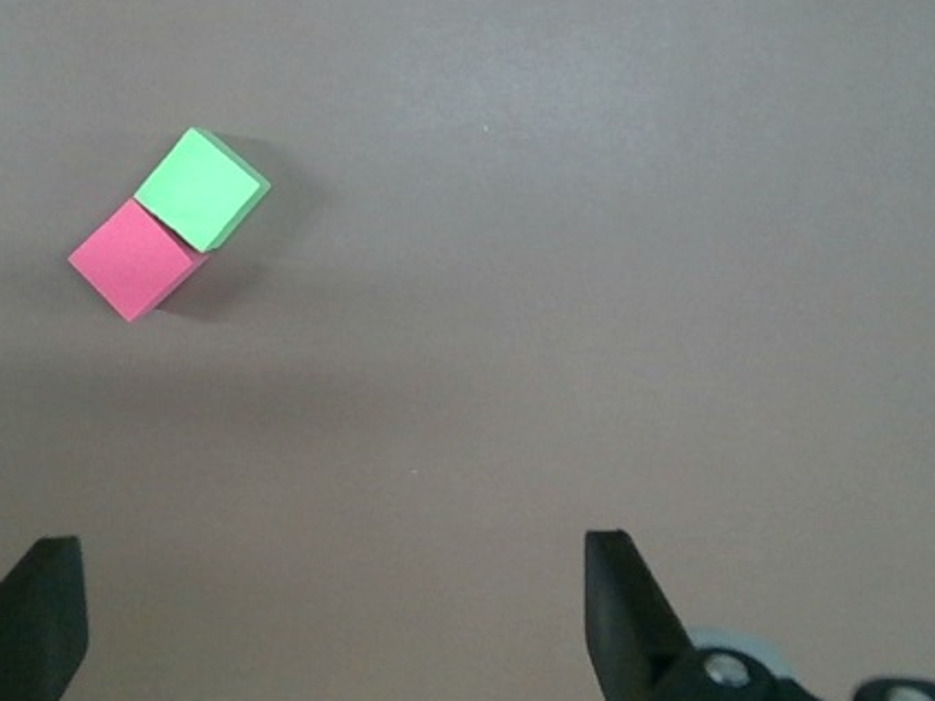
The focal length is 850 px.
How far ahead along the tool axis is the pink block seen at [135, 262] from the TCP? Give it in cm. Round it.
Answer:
39 cm
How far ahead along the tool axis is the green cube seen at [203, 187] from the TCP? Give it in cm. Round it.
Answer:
39 cm
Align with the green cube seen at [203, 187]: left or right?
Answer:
Left
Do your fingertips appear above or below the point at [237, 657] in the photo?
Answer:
Above
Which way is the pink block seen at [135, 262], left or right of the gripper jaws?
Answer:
Left
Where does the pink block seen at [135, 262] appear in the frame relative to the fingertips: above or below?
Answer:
Above
